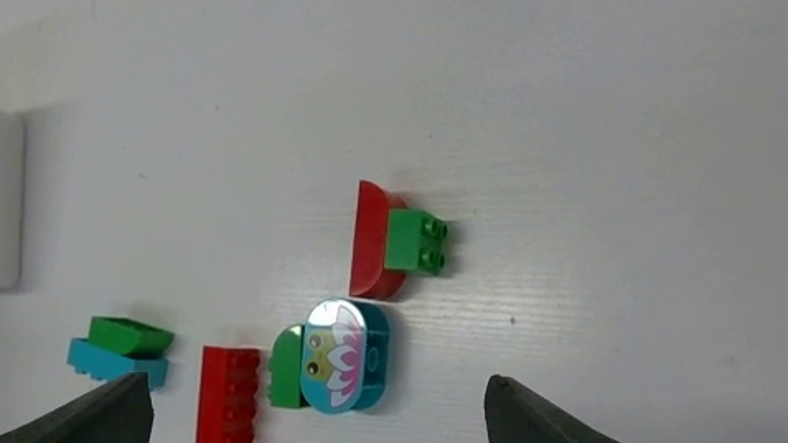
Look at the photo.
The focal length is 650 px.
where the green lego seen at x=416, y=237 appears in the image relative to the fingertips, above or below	Above.
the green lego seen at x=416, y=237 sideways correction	0.04m to the right.
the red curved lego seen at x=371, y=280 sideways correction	0.02m to the right.
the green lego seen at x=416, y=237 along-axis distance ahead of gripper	0.16m.
